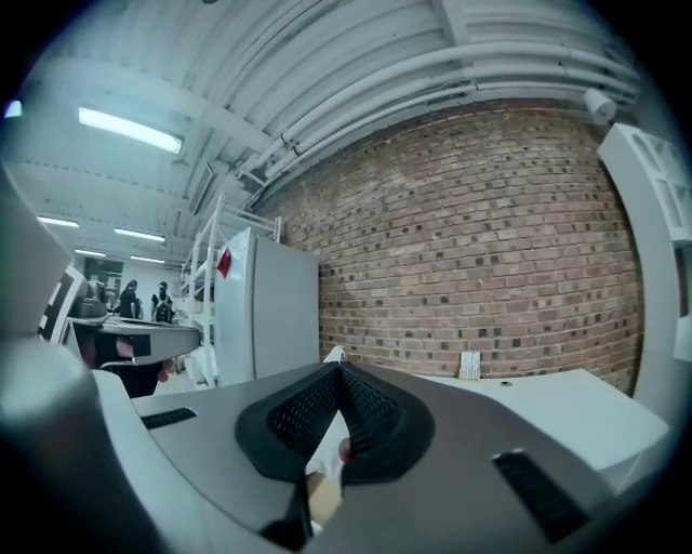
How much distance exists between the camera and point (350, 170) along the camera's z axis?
45.11 inches

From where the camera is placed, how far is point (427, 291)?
0.79 meters

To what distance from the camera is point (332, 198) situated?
47.90 inches

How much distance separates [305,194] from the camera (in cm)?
140.6

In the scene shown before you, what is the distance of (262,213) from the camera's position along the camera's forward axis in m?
1.85

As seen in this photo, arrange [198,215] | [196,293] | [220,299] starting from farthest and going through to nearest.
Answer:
[198,215] > [196,293] > [220,299]

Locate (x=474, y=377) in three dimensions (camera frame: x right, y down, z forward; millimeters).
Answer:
(605, 447, 571)

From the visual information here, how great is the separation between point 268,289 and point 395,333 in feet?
2.35

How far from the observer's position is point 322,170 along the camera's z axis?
1.32 metres

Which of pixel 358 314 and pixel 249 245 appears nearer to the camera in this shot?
pixel 249 245

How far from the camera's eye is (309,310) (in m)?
1.02

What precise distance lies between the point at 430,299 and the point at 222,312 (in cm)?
114.8

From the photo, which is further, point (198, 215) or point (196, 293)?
point (198, 215)

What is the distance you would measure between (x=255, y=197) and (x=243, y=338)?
179.2 centimetres

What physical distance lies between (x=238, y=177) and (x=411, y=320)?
2124 mm

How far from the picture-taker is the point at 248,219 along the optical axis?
1.27 metres

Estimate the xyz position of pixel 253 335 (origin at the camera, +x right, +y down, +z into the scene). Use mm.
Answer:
(-422, 259, 688)

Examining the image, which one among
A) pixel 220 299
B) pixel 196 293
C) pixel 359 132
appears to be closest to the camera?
pixel 220 299

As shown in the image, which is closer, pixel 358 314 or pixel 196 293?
pixel 358 314

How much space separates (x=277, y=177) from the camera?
1586 millimetres

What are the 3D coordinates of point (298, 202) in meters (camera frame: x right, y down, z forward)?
(-0.428, -0.745, 1.446)

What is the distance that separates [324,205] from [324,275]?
582 millimetres

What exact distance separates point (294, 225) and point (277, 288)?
82.5 centimetres
